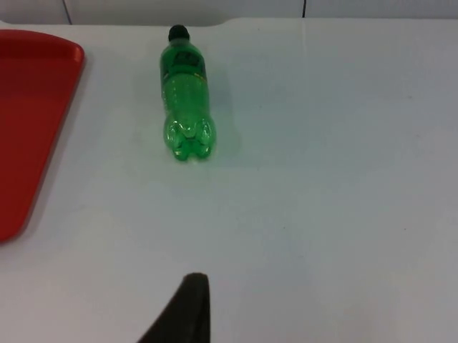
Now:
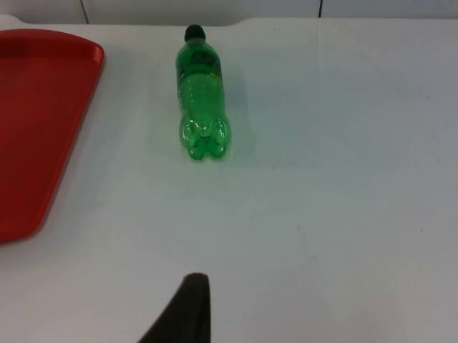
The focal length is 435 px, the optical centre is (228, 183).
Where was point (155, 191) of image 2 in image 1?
[140, 193]
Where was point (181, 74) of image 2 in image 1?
[165, 74]
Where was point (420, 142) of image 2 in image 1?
[403, 141]
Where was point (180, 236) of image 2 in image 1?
[165, 238]
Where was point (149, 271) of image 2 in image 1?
[133, 274]
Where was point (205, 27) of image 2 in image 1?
[189, 27]
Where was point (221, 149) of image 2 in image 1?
[206, 150]
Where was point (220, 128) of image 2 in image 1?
[204, 129]
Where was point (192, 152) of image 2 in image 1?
[176, 153]
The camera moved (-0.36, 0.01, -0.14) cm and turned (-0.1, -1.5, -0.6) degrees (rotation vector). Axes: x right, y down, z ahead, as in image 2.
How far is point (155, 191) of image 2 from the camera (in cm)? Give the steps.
Same point in image 1: (140, 193)
Lens distortion: small
Without the rotation = (140, 193) rotated by (0.1, 1.5, 0.6) degrees = (152, 191)
Parallax in x = 152 - 155 = -3 px, too small to triangulate
Depth: about 49.7 cm
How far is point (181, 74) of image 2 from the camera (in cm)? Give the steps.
Same point in image 1: (165, 74)
Lens distortion: small
Without the rotation = (165, 74) rotated by (0.1, 1.5, 0.6) degrees = (178, 73)
Parallax in x = 178 - 181 = -3 px, too small to triangulate
Depth: about 55.2 cm
